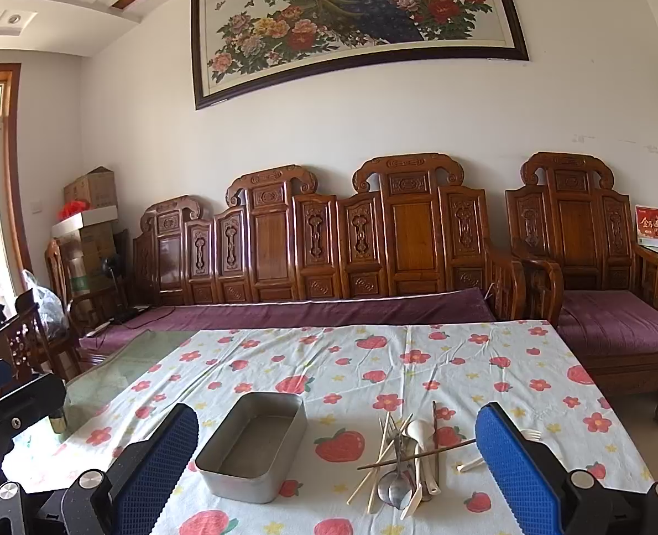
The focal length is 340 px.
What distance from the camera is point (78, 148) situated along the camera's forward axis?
6.680 ft

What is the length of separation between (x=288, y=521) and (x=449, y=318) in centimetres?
96.3

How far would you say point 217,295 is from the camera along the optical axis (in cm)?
179.5

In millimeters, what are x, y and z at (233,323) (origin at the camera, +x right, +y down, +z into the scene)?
(-417, 237, 1423)

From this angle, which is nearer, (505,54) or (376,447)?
(376,447)

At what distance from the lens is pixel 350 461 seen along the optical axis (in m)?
0.441

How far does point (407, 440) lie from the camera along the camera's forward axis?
18.28 inches

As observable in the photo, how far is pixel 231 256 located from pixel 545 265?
147.1 centimetres

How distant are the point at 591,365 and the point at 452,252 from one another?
794 mm

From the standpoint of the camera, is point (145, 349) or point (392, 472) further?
point (145, 349)

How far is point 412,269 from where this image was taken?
149.7 centimetres

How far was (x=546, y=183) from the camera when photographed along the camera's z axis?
1316 mm

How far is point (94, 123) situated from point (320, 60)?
179.8cm

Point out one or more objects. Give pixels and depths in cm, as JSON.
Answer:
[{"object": "small white fork", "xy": [473, 463], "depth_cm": 37.8}, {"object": "empty metal tray", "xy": [251, 446], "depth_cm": 49.3}]

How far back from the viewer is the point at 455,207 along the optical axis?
1.440 m

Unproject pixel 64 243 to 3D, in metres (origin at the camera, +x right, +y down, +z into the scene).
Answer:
(-1.698, -0.223, 1.715)

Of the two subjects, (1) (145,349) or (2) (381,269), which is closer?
(1) (145,349)

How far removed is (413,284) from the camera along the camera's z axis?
1493 millimetres
